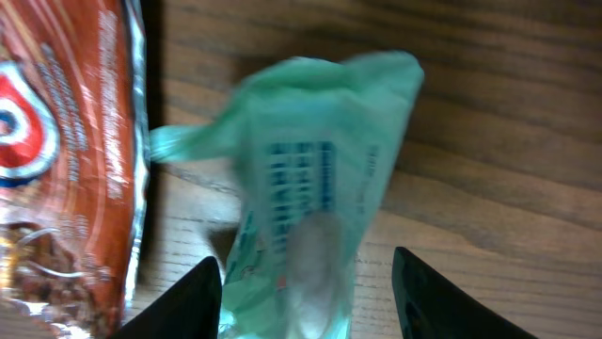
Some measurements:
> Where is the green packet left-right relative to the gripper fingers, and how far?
0.3 centimetres to the right
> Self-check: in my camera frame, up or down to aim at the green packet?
up
